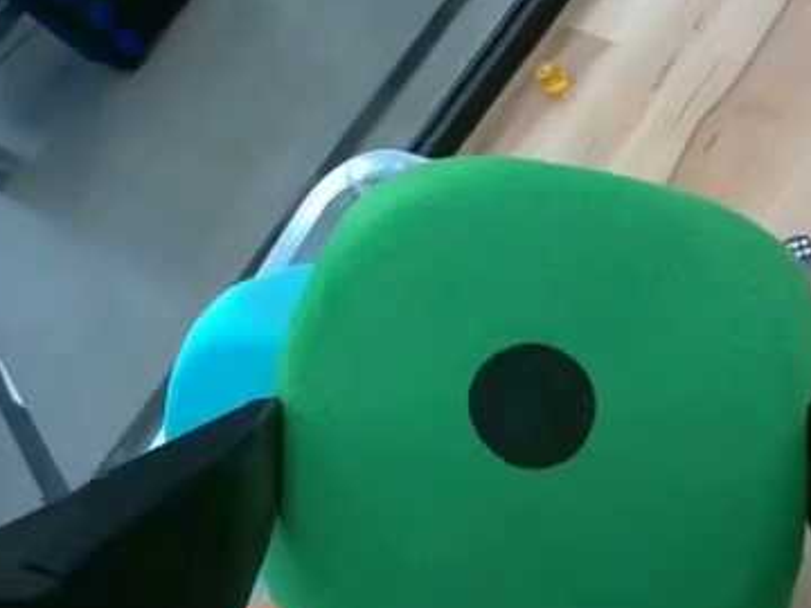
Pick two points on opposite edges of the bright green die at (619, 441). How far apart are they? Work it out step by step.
Actual span ≈ 7.1 cm
Endpoints: (285, 405), (805, 461)
Span in the image = √((805 − 285)² + (461 − 405)²) = 523 px
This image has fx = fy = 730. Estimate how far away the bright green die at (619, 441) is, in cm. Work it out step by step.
Depth = focal length × actual span / span in the image = 730 × 7.1 / 523 = 9.9 cm
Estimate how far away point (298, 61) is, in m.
2.12
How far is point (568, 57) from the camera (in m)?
0.44
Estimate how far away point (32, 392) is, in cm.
203.4
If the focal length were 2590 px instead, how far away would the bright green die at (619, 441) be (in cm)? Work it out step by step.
Depth = focal length × actual span / span in the image = 2590 × 7.1 / 523 = 35.2 cm
